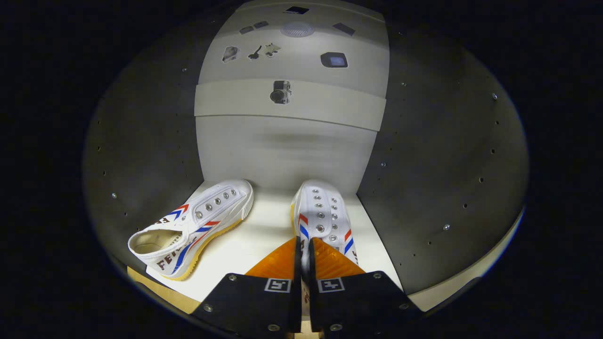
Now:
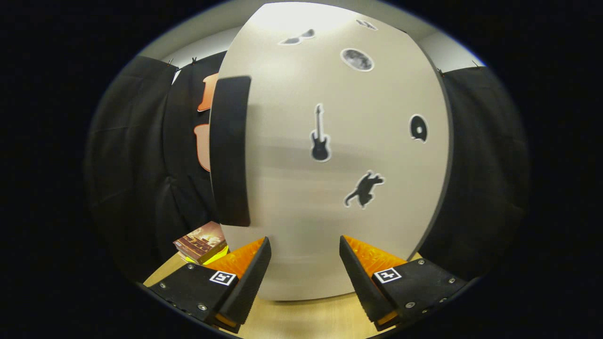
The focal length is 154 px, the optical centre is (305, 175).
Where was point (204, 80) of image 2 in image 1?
out of view
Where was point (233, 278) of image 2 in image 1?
on the gripper
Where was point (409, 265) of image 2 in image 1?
on the gripper
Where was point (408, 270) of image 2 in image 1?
on the gripper
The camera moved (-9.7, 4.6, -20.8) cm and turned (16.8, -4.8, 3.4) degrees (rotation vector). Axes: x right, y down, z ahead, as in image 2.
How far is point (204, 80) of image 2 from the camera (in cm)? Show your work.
In image 1: out of view, so can't triangulate
Depth by eye ≈ 62.6 cm
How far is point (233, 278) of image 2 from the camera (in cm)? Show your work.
In image 1: it moves with the camera, so can't triangulate
Depth by eye ≈ 6.2 cm
